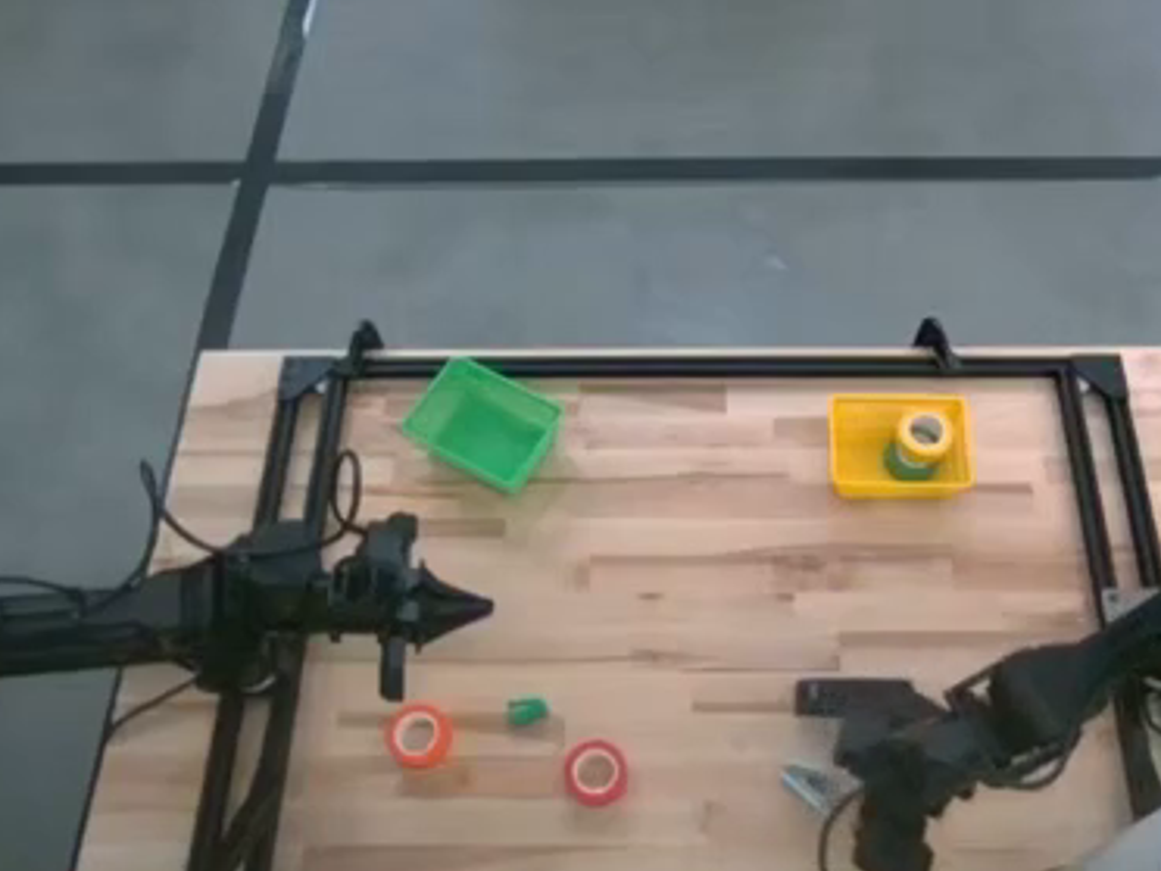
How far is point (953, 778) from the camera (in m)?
0.738
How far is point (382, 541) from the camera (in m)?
0.870
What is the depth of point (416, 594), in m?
0.942
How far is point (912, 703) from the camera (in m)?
0.911
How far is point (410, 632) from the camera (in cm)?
90.2
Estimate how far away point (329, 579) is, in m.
0.895
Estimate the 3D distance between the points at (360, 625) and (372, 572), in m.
0.072
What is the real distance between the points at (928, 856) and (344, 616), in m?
0.543
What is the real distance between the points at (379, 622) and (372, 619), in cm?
0.6
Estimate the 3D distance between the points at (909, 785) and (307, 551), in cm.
51.5
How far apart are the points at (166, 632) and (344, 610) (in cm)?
14.4
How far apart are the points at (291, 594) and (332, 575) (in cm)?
7.2
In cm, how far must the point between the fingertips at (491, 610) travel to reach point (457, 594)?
3.6
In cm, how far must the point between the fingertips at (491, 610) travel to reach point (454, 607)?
3.9
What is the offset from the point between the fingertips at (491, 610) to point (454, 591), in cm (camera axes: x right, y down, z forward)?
-3.3, -1.9, -1.1
